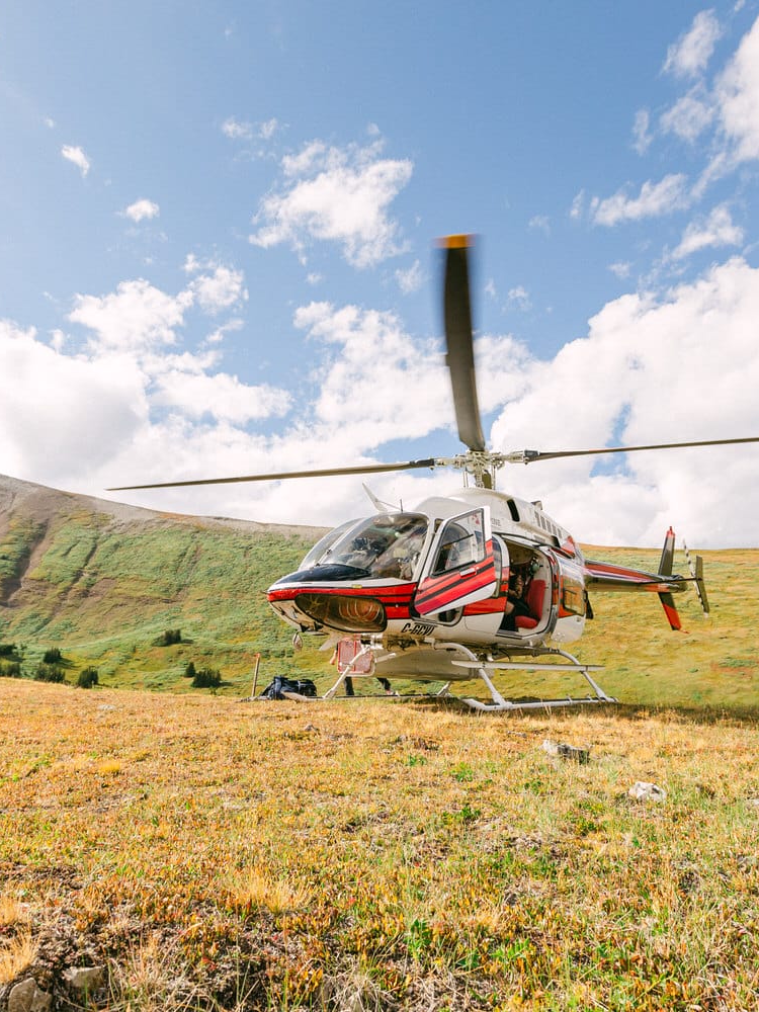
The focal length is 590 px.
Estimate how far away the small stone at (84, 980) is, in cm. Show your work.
Edges: (62, 978), (106, 976)
Physical size ≈ 21.2 cm
Size in the image = √((106 − 62)² + (978 − 976)²) = 44 px
Distance = focal length × physical size / size in the image = 590 × 21.2 / 44 = 284.3 cm
